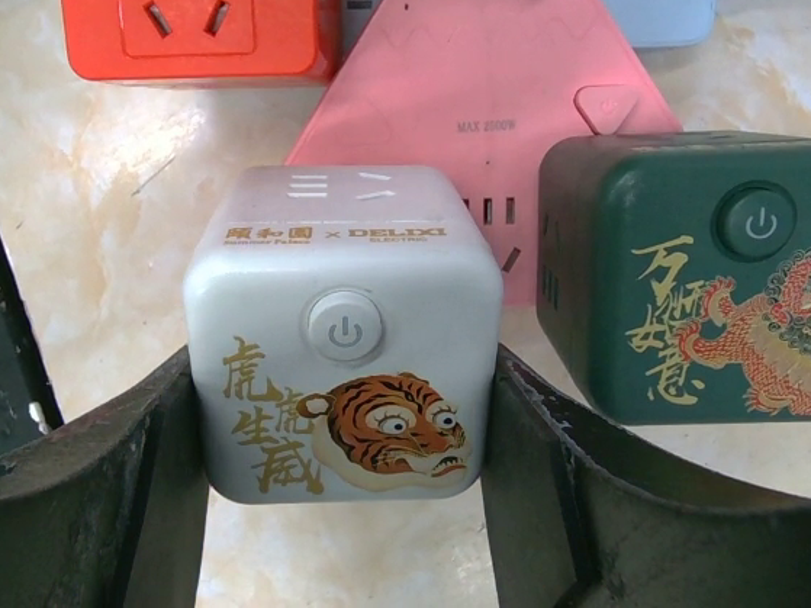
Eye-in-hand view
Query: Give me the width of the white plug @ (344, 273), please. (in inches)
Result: 2.2 in.
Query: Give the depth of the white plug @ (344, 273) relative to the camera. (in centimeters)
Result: 10.8 cm.
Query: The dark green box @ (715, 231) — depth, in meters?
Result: 0.122 m.
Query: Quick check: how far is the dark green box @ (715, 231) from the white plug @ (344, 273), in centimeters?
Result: 7.4 cm.
